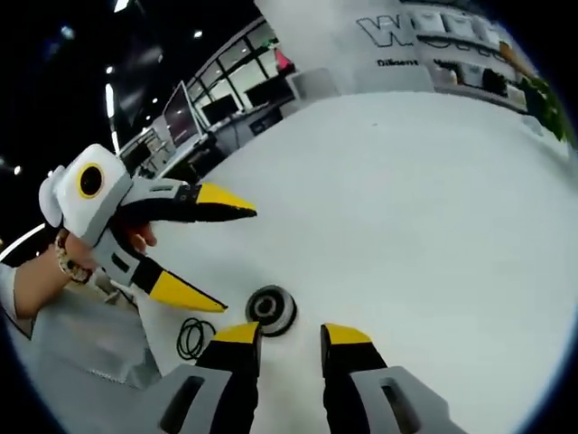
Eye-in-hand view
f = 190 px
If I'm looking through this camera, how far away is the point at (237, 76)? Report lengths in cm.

280cm.

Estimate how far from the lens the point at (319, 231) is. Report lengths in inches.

8in.

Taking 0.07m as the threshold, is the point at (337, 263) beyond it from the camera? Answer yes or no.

Yes.

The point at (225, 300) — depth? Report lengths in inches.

7in.

